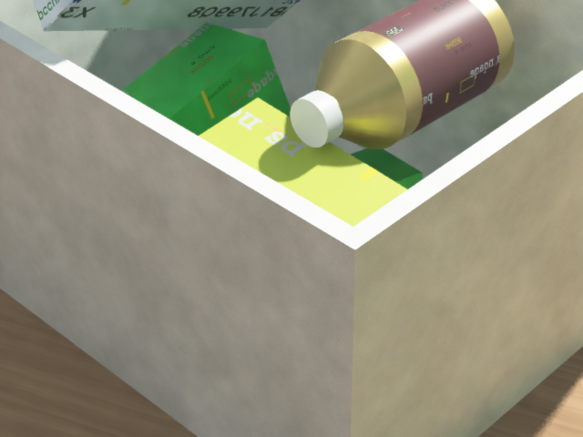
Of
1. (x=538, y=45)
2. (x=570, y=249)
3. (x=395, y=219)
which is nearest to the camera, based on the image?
(x=395, y=219)

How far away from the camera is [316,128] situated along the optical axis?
82.2 centimetres

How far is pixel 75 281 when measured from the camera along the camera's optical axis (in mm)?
900

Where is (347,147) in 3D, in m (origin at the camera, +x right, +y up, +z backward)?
(0.043, 0.054, -1.105)

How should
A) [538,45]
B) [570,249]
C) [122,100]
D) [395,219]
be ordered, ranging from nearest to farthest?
[395,219] < [122,100] < [570,249] < [538,45]

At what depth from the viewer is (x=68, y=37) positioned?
1.025 metres

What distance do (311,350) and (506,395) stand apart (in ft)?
0.617

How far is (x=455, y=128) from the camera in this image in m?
1.020

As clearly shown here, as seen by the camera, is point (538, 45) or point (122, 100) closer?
point (122, 100)

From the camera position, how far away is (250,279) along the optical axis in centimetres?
75.2

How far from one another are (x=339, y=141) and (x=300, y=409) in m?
0.373

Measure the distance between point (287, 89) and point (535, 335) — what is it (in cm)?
35.0

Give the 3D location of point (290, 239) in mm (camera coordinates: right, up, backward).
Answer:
(-1, -10, -708)

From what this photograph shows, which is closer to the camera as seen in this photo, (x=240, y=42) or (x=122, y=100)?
(x=122, y=100)

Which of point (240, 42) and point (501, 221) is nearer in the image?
point (501, 221)

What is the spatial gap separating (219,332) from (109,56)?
33.4 cm

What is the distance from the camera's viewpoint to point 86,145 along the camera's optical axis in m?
0.808

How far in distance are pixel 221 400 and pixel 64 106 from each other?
19.1cm

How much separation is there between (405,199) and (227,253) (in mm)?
107

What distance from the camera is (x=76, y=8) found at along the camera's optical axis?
0.895 metres

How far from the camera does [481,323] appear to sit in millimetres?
810

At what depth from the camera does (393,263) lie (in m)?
0.706

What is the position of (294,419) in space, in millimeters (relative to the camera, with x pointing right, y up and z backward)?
(2, -109, -786)
